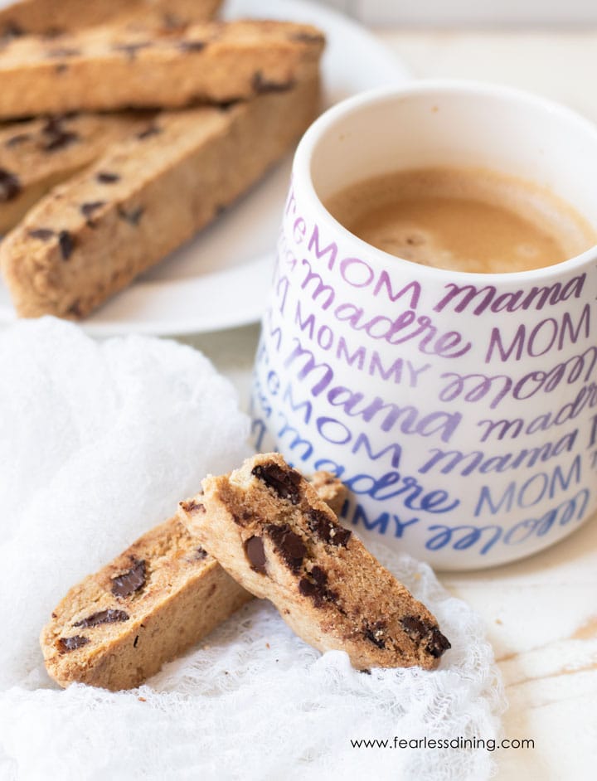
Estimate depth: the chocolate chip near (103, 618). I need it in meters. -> 0.338 m
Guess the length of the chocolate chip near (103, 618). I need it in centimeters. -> 1.3 cm
